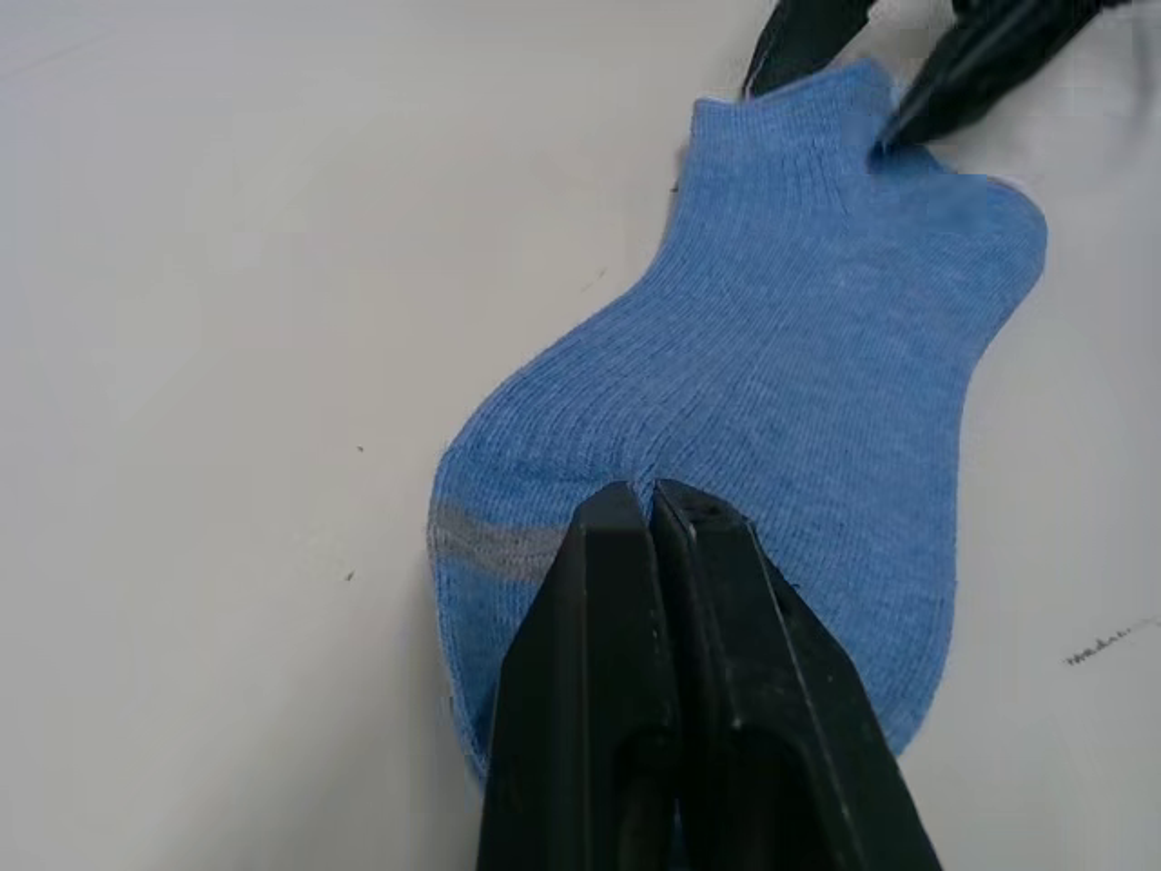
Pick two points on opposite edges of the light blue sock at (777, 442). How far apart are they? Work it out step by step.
Actual size ≈ 8.1 cm
Opposite edges: (514, 377), (954, 486)
Apparent size = √((954 - 514)² + (486 - 377)²) = 453 px
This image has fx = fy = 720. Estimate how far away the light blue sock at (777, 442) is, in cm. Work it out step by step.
Distance = focal length · actual size / apparent size = 720 · 8.1 / 453 = 12.9 cm
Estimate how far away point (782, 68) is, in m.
0.227
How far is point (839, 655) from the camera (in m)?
0.065
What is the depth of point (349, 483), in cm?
13.3
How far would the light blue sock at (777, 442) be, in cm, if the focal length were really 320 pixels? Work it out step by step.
Distance = focal length · actual size / apparent size = 320 · 8.1 / 453 = 5.7 cm
